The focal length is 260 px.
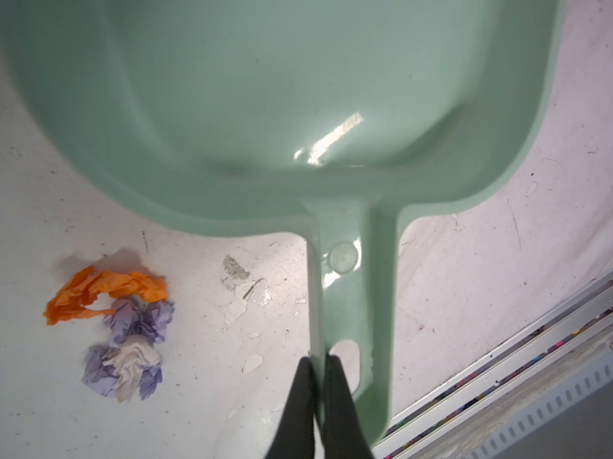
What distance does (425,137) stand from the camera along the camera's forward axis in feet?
0.34

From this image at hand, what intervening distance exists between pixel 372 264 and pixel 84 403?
0.22m

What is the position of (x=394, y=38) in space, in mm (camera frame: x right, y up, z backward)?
(34, 68, -95)

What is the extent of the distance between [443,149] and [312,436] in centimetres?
10.3

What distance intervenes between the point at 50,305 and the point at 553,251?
1.048 feet

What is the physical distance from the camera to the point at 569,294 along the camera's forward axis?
20.4 cm

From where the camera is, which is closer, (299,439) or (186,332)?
(299,439)

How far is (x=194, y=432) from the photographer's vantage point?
20.3cm

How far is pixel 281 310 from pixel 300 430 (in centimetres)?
11.3

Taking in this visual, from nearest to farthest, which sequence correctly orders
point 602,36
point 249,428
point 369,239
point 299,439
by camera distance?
point 299,439, point 369,239, point 602,36, point 249,428

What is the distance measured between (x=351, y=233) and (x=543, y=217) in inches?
7.26

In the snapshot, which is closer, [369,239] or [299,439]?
[299,439]

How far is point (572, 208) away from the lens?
0.584 ft

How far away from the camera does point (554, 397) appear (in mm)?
244

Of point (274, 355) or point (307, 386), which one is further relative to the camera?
point (274, 355)

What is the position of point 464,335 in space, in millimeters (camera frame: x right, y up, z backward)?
(129, -81, -204)

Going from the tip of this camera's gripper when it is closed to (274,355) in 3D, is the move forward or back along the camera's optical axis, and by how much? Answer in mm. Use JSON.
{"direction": "forward", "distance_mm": 94}

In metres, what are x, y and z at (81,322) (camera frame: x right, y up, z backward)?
(-0.135, -0.052, -0.165)

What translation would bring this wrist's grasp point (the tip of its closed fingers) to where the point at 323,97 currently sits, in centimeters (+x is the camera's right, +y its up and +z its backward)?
(0.2, 9.7, -0.3)

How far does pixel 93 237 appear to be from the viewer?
0.491 feet

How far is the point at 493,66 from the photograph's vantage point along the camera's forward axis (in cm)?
9.3

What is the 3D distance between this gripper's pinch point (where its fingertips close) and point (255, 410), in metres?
0.14

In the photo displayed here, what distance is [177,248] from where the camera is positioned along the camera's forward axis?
0.16 metres

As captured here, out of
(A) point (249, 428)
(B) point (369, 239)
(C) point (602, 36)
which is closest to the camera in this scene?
(B) point (369, 239)

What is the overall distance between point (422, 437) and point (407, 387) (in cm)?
7.5

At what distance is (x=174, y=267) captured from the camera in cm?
16.0

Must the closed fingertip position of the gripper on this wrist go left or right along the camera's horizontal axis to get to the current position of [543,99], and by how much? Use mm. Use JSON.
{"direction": "right", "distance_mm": 74}
